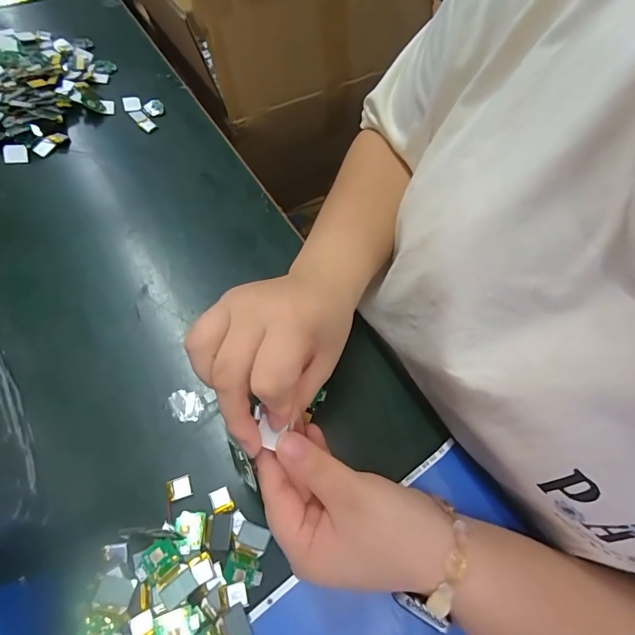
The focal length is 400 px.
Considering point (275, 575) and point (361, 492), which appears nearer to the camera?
point (361, 492)

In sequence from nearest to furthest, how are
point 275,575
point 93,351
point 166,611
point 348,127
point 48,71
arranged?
point 166,611 < point 275,575 < point 93,351 < point 48,71 < point 348,127

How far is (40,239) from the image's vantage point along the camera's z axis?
1.231 ft

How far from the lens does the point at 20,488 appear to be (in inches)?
10.00

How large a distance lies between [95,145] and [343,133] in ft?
1.291

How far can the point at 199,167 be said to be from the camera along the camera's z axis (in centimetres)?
43.8

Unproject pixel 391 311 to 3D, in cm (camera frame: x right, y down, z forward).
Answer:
(5.5, -0.5, 29.7)

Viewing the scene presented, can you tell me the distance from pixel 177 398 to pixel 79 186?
25.2cm

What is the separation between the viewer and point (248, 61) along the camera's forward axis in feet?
1.619

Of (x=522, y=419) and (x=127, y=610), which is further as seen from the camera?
(x=127, y=610)

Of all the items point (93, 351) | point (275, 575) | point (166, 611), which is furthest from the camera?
point (93, 351)

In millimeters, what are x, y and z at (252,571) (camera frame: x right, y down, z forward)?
(-43, 171, 265)

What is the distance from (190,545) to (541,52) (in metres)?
0.357

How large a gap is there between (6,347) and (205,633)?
272 millimetres

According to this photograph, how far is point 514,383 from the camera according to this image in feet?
0.702

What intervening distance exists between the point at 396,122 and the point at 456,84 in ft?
0.239

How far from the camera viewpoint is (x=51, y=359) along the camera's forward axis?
13.19 inches

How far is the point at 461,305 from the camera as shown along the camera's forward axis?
233mm

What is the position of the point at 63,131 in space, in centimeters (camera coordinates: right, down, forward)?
(-28.6, -21.0, 44.5)

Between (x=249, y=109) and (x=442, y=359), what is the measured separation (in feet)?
1.475

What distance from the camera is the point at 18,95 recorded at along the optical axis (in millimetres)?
438

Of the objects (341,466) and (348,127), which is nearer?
(341,466)

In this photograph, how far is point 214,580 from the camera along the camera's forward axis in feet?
0.846
